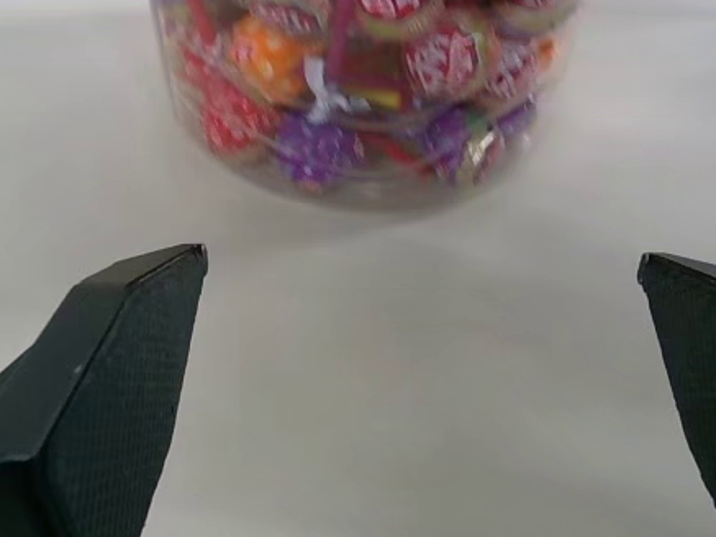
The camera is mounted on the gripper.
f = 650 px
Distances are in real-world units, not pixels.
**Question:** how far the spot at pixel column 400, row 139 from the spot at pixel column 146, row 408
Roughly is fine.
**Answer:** Approximately 11 cm.

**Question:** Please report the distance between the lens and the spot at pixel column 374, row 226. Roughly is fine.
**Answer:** Approximately 18 cm.

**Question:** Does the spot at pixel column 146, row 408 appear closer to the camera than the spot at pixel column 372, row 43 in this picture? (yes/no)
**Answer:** Yes.

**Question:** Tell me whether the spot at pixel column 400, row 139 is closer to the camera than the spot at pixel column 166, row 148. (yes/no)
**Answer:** Yes.

